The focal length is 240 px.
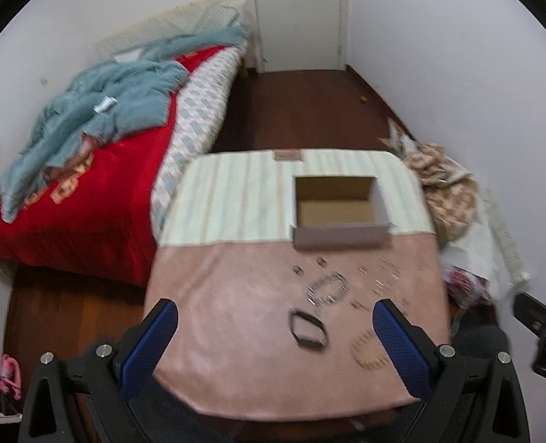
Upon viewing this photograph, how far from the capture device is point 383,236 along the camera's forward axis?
413 millimetres

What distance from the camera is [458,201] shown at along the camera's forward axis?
0.721 m

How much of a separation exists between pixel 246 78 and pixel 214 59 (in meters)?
1.003

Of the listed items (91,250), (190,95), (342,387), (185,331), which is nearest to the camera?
(342,387)

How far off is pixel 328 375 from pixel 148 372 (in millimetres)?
329

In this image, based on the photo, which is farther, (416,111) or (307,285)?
(416,111)

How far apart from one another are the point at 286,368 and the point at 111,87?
4.024ft

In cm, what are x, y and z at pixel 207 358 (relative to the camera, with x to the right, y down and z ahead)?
(-10.9, 22.6, 33.7)

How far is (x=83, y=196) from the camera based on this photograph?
519 millimetres

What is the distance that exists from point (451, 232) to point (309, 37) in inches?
85.93

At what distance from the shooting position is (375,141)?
4.413ft

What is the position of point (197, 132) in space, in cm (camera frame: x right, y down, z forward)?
(-24.3, -29.0, 70.2)

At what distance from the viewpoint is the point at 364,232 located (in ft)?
1.313

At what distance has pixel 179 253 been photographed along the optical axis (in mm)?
457

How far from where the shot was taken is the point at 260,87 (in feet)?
6.220

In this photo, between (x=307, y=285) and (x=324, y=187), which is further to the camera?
(x=324, y=187)

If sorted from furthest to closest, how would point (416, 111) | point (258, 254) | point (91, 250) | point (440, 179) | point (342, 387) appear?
1. point (416, 111)
2. point (440, 179)
3. point (91, 250)
4. point (258, 254)
5. point (342, 387)

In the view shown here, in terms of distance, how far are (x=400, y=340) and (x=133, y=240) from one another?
60.8 cm

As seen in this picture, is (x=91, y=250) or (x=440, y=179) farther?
(x=440, y=179)

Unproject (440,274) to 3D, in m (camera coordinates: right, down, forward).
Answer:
(0.340, 0.103, 0.386)

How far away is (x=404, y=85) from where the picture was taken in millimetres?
1169

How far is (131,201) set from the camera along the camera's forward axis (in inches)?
19.32

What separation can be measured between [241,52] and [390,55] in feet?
3.486
